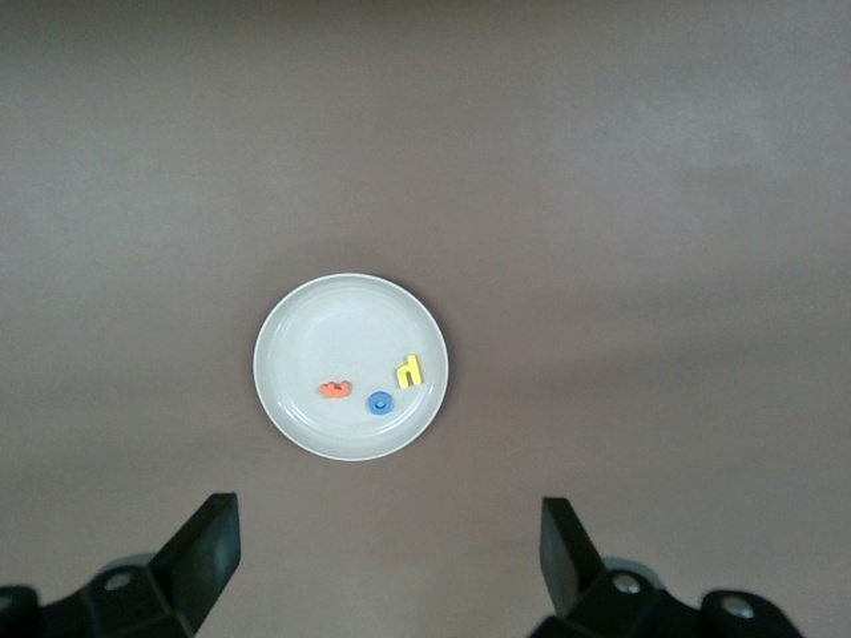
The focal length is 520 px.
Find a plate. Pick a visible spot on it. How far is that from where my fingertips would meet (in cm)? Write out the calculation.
Where the fingertips would meet: at (394, 508), depth ≈ 16.4 cm
Plate: at (350, 352), depth ≈ 54.3 cm
Ahead = object depth - fingertip depth = 54.3 - 16.4 = 37.9 cm
Right of the fingertips ≈ -7.2 cm
Down from the fingertips ≈ -2.6 cm
Straight-line distance = sqrt(ahead^2 + right^2 + down^2) = sqrt(37.9^2 + (-7.2)^2 + (-2.6)^2) = 38.7 cm
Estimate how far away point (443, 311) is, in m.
0.54
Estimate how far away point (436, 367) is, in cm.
53.9
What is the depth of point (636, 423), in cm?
57.4
